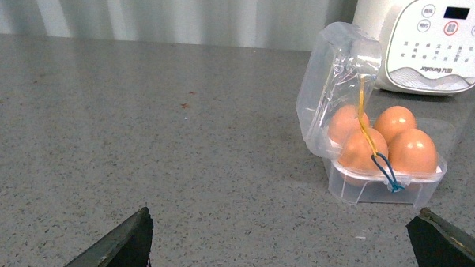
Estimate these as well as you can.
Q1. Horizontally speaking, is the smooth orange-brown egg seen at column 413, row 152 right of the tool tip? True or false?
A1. True

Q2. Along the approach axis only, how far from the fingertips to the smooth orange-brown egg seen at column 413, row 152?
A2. About 14.1 centimetres along the axis.

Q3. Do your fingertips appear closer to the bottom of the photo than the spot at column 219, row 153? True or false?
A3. True.

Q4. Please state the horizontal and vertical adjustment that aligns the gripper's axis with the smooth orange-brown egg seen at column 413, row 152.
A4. The gripper should go 12.0 centimetres to the right and 5.5 centimetres down.

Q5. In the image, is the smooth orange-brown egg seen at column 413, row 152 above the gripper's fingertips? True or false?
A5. True.

